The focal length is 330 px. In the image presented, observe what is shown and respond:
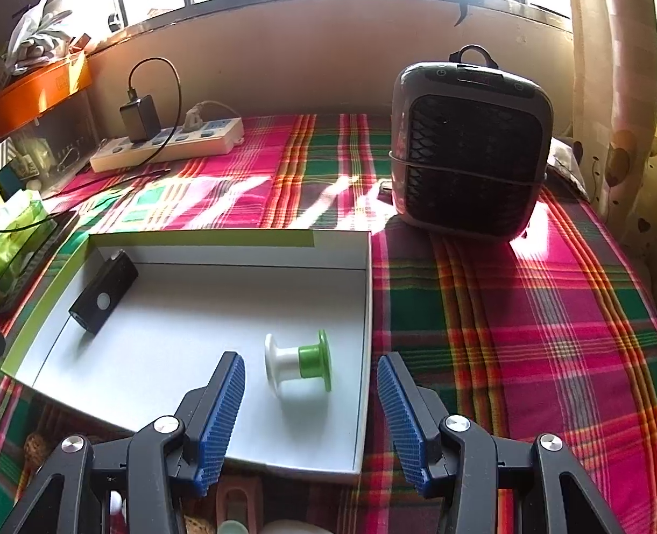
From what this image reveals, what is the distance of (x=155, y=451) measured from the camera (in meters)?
0.061

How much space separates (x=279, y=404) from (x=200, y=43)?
55.9cm

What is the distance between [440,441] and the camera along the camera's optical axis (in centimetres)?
7.1

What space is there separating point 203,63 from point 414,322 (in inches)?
20.97

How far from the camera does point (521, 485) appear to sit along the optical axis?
0.199 feet

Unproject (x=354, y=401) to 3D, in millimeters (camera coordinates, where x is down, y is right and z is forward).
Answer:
(71, 14, 165)

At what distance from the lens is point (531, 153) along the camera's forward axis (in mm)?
181

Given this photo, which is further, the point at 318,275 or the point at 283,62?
the point at 283,62

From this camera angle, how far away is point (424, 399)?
0.286 feet

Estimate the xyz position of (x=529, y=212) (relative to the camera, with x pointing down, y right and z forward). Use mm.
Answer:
(-41, 151, 213)

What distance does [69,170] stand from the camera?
0.452 meters

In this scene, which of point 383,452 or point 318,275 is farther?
point 318,275

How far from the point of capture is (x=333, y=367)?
7.07 inches

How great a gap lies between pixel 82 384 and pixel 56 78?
0.524 m

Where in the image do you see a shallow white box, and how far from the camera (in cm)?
(148,251), 24.0 cm

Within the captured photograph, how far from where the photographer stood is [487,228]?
229 mm

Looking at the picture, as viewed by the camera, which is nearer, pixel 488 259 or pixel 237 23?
pixel 488 259

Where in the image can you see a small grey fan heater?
(469,152)

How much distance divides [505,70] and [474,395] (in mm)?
509
